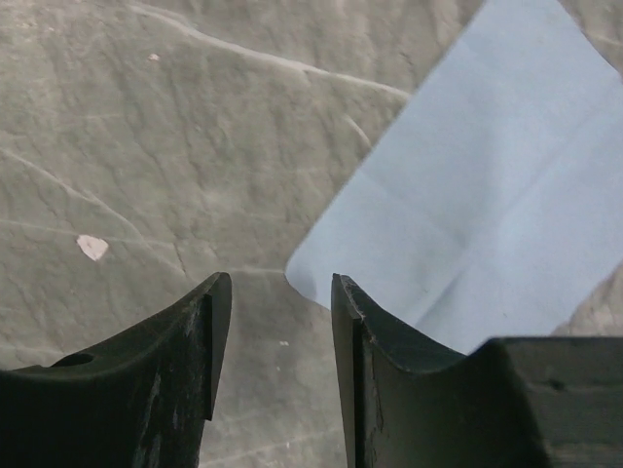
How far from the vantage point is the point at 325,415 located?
199 mm

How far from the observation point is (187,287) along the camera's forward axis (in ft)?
0.529

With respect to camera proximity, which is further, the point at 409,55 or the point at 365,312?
the point at 409,55

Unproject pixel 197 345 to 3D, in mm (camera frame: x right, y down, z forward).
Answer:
(-27, 27, 100)

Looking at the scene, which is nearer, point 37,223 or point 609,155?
point 37,223

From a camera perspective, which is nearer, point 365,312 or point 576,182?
point 365,312

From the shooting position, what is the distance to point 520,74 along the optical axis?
0.157m

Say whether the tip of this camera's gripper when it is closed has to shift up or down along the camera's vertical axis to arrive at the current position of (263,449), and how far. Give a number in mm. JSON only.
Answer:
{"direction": "down", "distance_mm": 84}

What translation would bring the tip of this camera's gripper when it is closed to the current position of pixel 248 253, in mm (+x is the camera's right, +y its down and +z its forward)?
(-13, -10, 12)

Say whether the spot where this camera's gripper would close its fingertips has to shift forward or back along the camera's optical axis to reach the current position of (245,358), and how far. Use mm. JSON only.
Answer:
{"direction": "forward", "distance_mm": 29}

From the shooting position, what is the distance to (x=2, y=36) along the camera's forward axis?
120mm

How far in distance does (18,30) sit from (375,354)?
0.135 metres

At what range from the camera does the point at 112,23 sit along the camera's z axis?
0.125m

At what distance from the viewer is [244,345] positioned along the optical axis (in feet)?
0.576

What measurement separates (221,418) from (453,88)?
16.7cm

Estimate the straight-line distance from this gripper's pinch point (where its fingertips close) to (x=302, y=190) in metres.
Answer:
0.036

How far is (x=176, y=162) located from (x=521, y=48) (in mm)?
129

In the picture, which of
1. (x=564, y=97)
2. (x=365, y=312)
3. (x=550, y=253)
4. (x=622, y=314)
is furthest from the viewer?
(x=622, y=314)

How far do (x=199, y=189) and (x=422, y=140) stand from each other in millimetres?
84

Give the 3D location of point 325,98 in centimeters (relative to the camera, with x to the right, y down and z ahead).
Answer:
(0.5, -4.7, 14.6)

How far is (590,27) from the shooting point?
0.512 ft

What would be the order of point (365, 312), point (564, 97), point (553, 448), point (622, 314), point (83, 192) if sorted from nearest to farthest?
point (553, 448), point (365, 312), point (83, 192), point (564, 97), point (622, 314)

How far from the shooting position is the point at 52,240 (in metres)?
0.144

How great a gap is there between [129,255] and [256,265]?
4.7cm

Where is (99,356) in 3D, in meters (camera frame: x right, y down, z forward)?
(-0.038, 0.022, 0.074)

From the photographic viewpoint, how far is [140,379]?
6.4 cm

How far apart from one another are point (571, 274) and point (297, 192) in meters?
0.136
